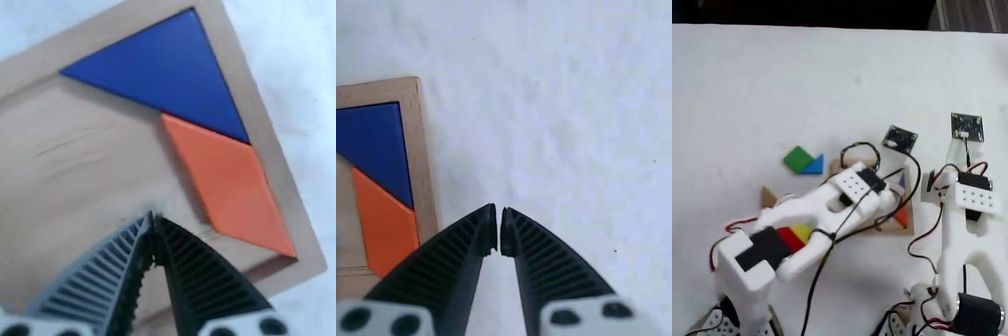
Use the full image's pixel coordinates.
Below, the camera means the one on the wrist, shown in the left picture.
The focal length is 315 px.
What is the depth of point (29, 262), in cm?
12.4
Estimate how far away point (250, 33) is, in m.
0.116
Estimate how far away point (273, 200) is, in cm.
12.1
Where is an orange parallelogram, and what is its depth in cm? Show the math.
Pixel: (231, 178)
Opposite edges: (200, 199), (263, 169)
Span in the image = √((263 - 200)² + (199 - 169)²) = 70 px
Physical span ≈ 2.6 cm
Depth = focal length · physical span / span in the image = 315 · 2.6 / 70 = 11.7 cm
